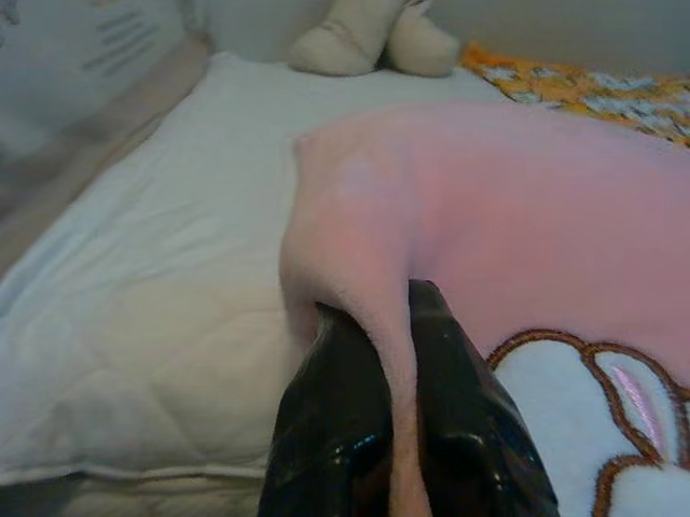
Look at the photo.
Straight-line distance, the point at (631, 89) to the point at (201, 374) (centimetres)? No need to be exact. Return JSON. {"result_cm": 136}
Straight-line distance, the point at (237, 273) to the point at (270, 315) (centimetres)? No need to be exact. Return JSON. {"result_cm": 7}
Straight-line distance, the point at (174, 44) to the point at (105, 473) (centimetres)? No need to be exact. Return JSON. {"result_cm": 96}
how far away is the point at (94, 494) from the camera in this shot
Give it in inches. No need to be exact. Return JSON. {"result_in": 13}
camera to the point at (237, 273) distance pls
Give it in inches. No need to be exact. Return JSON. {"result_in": 17}
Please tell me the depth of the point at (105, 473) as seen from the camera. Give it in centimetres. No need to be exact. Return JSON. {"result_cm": 33}
